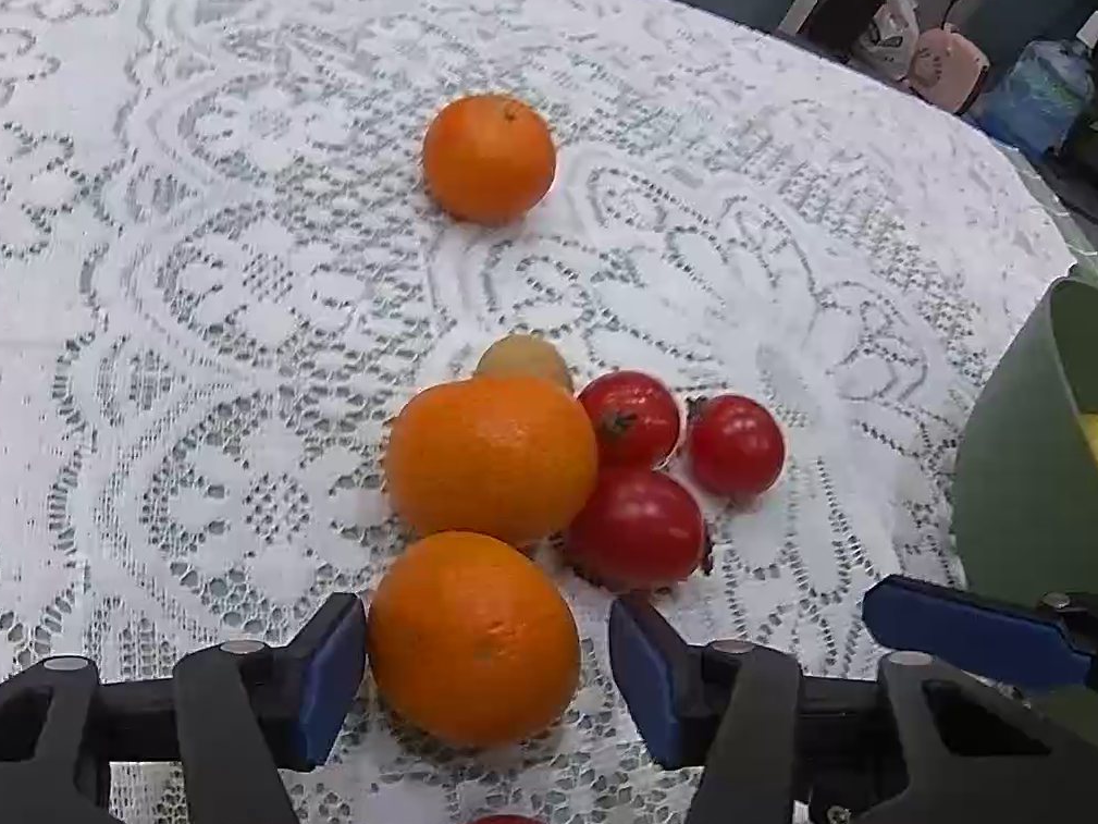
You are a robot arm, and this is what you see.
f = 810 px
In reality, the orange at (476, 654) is 4.1cm wide.
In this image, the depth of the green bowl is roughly 20.7cm.
